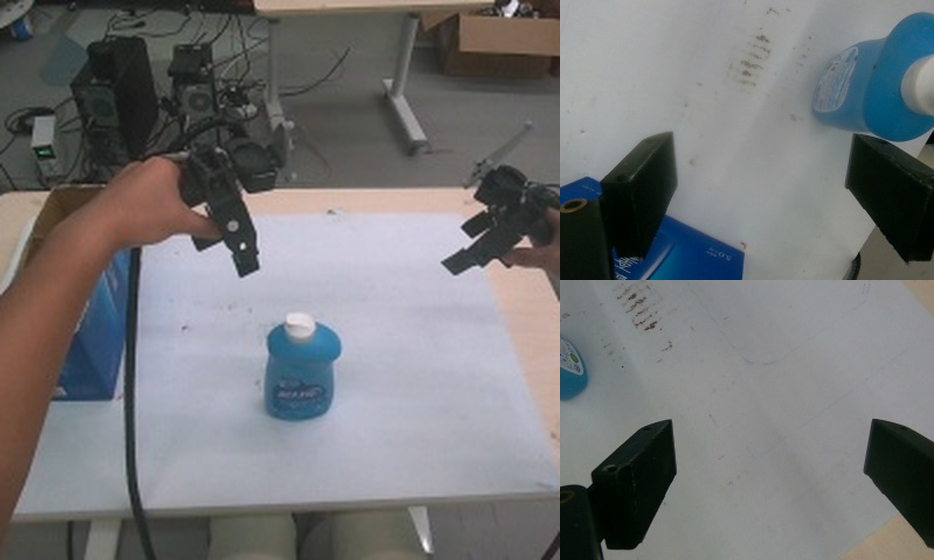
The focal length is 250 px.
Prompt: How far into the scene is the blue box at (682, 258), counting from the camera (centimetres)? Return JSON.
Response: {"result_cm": 28.1}

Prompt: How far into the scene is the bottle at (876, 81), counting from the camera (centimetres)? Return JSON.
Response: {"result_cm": 15.9}

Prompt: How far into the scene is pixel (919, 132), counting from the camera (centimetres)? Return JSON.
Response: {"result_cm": 16.1}

